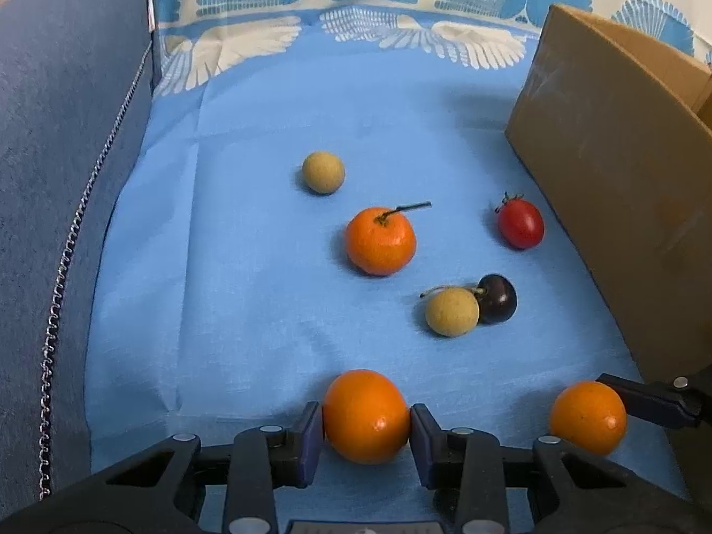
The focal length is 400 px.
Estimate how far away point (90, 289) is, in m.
0.199
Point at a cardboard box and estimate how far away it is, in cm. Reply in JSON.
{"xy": [647, 194], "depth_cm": 18.8}
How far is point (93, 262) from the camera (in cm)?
20.7
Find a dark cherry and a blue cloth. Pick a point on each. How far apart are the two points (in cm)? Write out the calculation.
Dark cherry: at (497, 298), depth ≈ 20.7 cm
Blue cloth: at (252, 258), depth ≈ 22.4 cm
Offset across the image ≈ 13.9 cm
Depth offset = 22.4 − 20.7 = 1.7 cm
Distance = √(offset across the image² + depth offset²) = √(13.9² + 1.7²) = 14.0 cm
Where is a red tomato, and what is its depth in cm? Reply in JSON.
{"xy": [520, 223], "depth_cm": 23.9}
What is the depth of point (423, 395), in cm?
19.4
